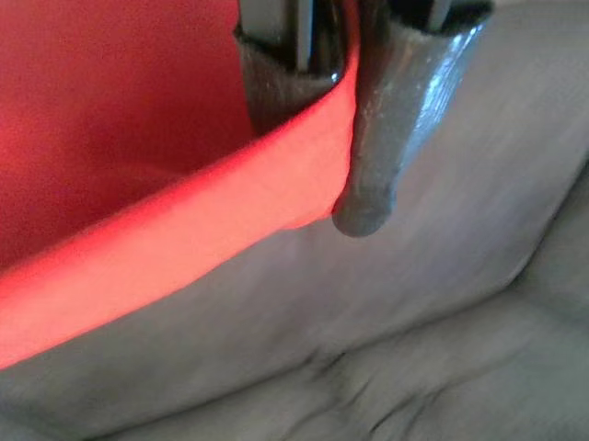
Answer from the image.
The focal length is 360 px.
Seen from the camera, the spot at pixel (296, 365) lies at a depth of 28.6 in.
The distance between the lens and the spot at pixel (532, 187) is 21.7 in.
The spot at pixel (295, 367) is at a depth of 28.6 in.
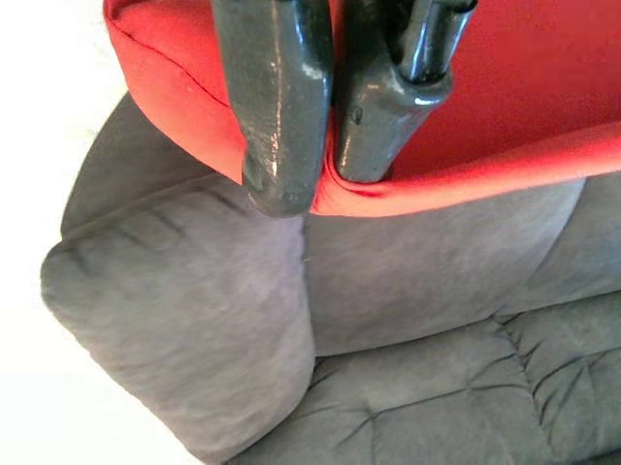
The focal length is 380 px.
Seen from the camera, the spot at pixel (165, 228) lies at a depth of 13.6 in.
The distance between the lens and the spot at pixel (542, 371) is 34.8 in.
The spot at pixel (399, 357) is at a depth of 32.9 in.
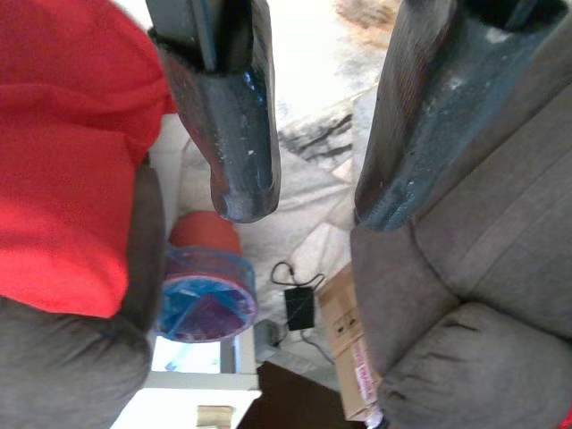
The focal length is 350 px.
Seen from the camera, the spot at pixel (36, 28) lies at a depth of 20.8 in.
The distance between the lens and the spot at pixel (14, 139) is 15.8 in.
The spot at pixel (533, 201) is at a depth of 21.9 in.
